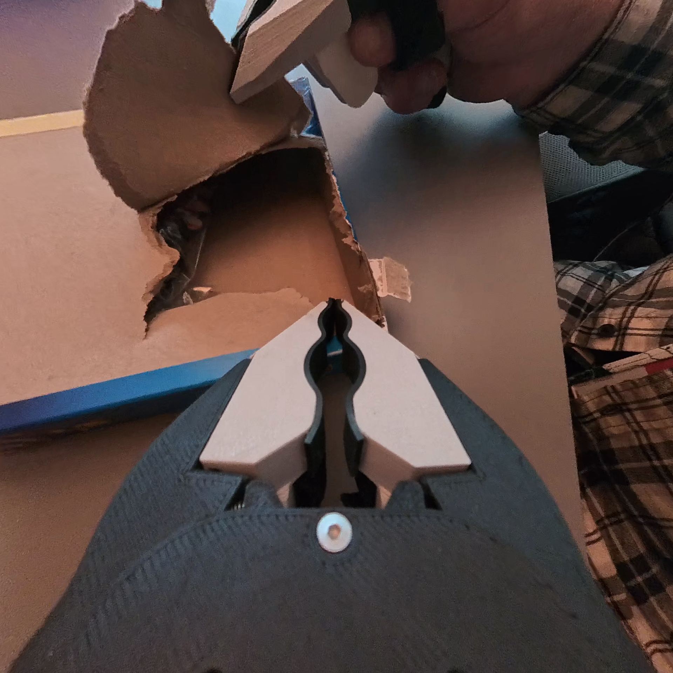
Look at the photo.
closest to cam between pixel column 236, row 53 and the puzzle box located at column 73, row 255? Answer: pixel column 236, row 53
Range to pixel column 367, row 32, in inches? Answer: 5.0 in
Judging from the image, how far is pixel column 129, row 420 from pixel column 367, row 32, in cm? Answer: 22.2 cm
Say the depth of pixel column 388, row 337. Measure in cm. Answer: 10.7 cm
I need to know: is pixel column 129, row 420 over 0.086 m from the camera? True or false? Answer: true
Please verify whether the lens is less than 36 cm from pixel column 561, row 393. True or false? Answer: true
